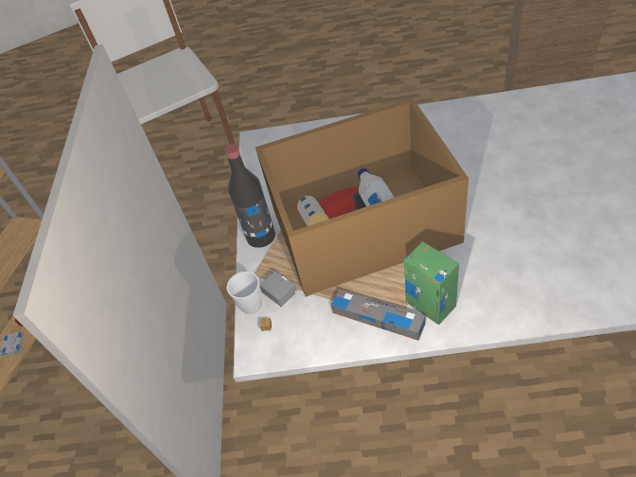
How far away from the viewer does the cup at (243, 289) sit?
1.39 metres

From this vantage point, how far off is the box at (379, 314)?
1.28 metres

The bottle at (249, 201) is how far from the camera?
1.37 metres

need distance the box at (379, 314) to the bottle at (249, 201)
0.39 metres

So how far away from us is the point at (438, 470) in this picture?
1.97 metres

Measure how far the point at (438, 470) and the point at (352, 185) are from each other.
1.04 metres

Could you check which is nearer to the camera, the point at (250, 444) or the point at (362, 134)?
The point at (362, 134)

